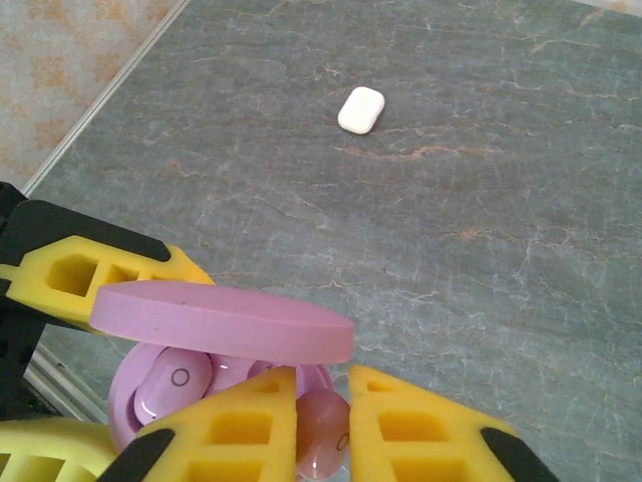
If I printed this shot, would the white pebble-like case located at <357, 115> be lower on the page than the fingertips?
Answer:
no
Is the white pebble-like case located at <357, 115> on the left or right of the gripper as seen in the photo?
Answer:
right
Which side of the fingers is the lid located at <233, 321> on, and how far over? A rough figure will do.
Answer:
2 centimetres to the left
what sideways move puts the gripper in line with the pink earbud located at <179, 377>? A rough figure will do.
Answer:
4 centimetres to the left
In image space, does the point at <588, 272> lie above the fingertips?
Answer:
yes
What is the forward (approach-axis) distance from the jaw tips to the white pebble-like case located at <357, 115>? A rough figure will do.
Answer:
around 42 centimetres
